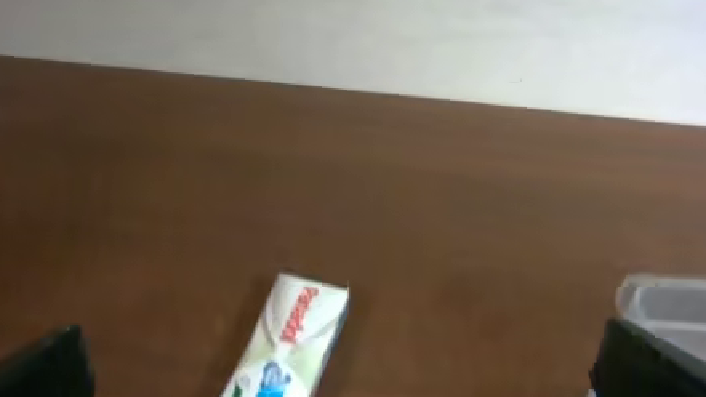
Range to the surface at (229, 28)? Answer in mm. Reply in plain English.
Answer: Estimated at 595 mm.
Give the depth of the surface at (312, 39) relative to the camera. Answer in mm. Reply in plain English.
Answer: 594 mm.
Need depth of the surface at (533, 178) from the camera. Answer in mm. Reply in plain English.
Answer: Approximately 515 mm.
distance from camera to the surface at (413, 136)? Answer in mm. Reply in plain English.
Answer: I'd say 559 mm.
Which is nearest the camera out of the surface at (197, 188) and the surface at (474, 56)? Reply in plain English.
Answer: Going with the surface at (197, 188).
Please tell me the depth of the surface at (248, 132) as seen from the camera. Answer in mm. Reply in plain English.
Answer: 549 mm from the camera.
